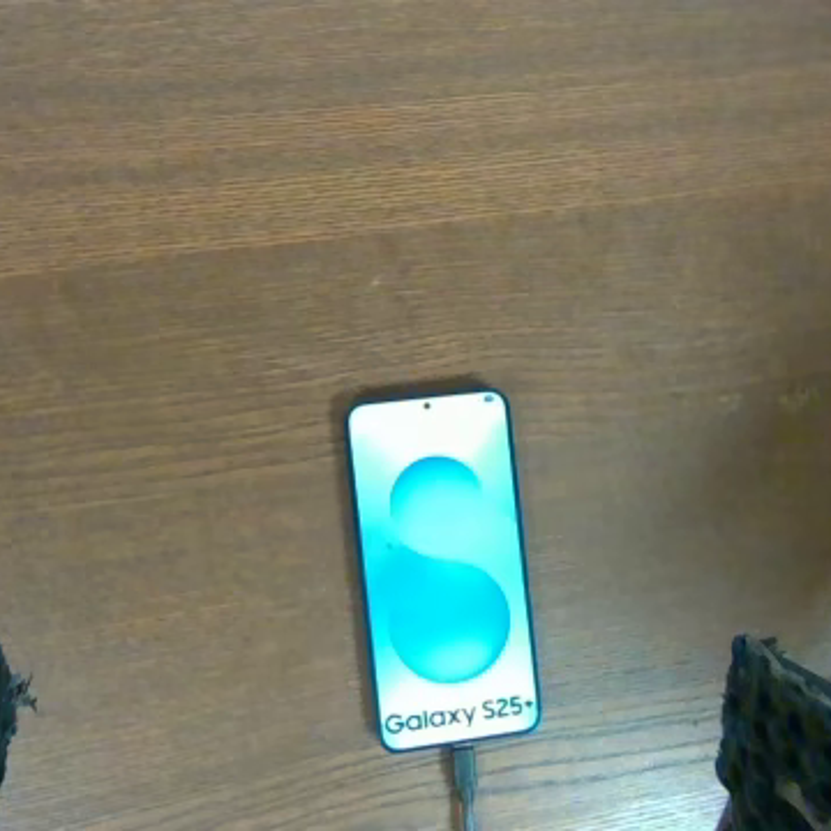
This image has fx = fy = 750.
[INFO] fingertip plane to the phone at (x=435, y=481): 0.221 m.
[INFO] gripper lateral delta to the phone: 0.024 m to the right.
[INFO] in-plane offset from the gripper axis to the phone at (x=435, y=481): 0.024 m to the right; 0.103 m down.
